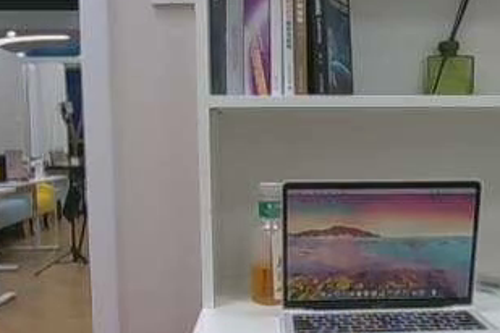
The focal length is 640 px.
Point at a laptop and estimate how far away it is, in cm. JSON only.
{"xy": [381, 254], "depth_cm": 94.0}
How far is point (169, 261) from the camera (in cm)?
123.8
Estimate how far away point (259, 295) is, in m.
1.030
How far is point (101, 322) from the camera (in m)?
1.240
